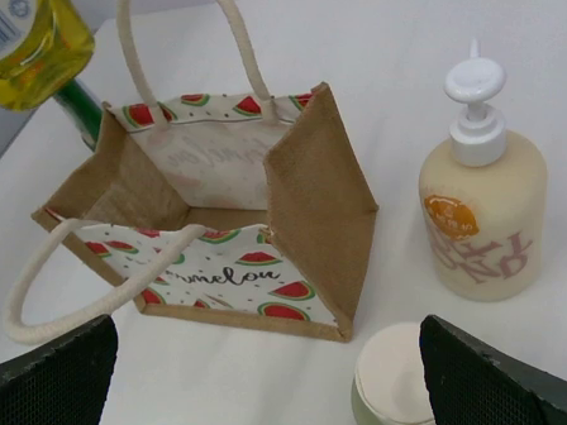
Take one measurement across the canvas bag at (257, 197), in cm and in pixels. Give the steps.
Physical size ≈ 25.0 cm
Endpoints: (96, 148), (372, 232)
Size in pixels = √((372 - 96)² + (232 - 148)²) = 288 px
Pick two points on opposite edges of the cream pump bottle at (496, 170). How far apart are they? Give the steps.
Physical size ≈ 7.2 cm
Endpoints: (422, 170), (546, 170)
Size in pixels = 546 - 422 = 124 px
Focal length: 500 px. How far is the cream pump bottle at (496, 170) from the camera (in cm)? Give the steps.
Distance from the camera = focal length · physical size / size in pixels = 500 · 7.2 / 124 = 29.0 cm
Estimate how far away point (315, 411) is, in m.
0.382
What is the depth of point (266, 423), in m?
0.391
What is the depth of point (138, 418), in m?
0.436
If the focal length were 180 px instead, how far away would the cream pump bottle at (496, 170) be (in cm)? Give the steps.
Distance from the camera = focal length · physical size / size in pixels = 180 · 7.2 / 124 = 10.5 cm
